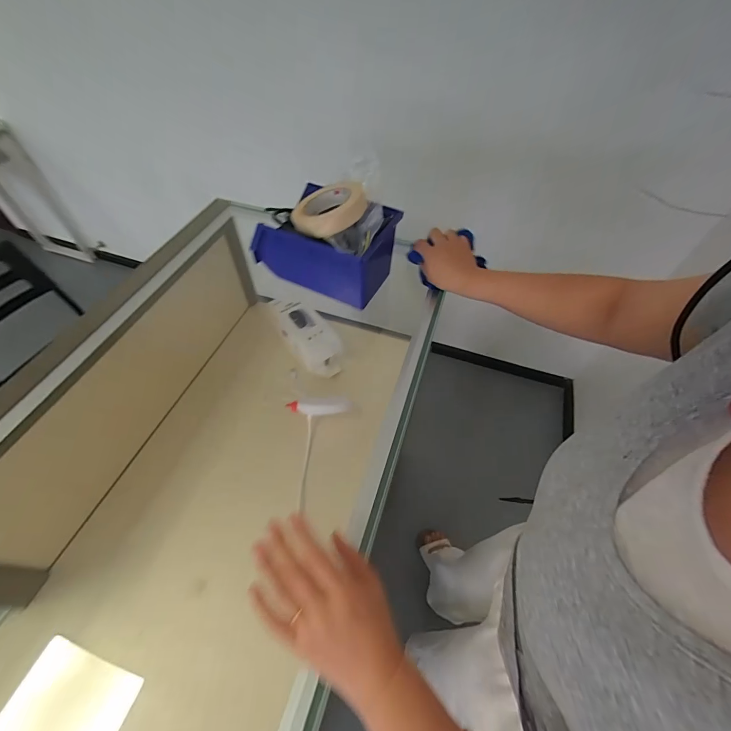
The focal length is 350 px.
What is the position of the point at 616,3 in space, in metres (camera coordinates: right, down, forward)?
(0.350, -0.506, 0.485)

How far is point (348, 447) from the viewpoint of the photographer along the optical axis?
0.897 m

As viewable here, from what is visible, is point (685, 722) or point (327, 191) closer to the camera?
point (685, 722)

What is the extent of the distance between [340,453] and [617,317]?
66.9 cm

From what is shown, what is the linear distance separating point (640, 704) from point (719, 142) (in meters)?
1.151

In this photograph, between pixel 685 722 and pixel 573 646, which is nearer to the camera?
pixel 685 722

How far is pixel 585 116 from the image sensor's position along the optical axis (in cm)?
67.2

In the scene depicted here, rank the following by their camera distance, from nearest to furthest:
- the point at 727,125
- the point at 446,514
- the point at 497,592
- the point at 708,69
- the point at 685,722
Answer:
the point at 685,722 → the point at 497,592 → the point at 708,69 → the point at 727,125 → the point at 446,514

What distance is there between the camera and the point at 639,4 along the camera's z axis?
0.508 metres

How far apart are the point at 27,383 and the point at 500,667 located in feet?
2.384

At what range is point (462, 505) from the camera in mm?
1369

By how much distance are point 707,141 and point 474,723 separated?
1.213 meters

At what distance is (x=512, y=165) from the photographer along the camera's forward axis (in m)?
0.761

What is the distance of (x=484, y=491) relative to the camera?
1.397 m

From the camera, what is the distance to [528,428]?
1.480 metres

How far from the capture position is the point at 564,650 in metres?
0.197

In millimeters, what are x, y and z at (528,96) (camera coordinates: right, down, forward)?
(268, -444, 572)

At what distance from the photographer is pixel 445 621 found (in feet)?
3.547

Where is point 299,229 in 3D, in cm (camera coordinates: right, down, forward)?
(-9.8, -20.1, 51.4)

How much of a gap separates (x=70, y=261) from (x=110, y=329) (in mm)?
2143

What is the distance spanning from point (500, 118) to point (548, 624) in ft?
2.393

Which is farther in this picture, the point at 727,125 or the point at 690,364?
the point at 727,125

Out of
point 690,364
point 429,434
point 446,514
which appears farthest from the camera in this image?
point 429,434
